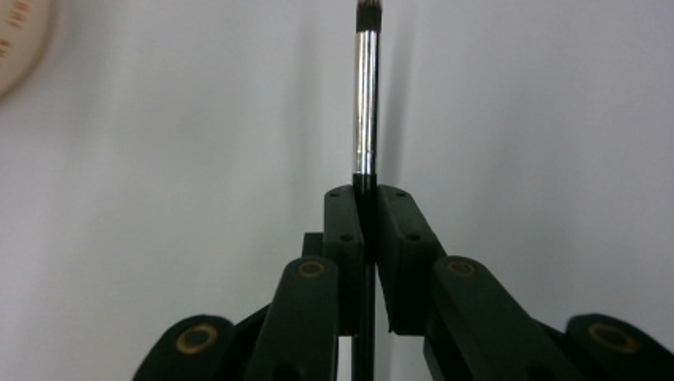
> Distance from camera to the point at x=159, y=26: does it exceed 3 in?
yes
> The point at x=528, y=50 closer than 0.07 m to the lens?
no
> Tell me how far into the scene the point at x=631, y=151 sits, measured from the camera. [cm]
14.5 cm
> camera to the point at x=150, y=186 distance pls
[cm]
15.3 cm
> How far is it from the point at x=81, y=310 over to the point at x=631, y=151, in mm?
245 mm
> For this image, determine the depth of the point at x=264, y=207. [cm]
15.0 cm
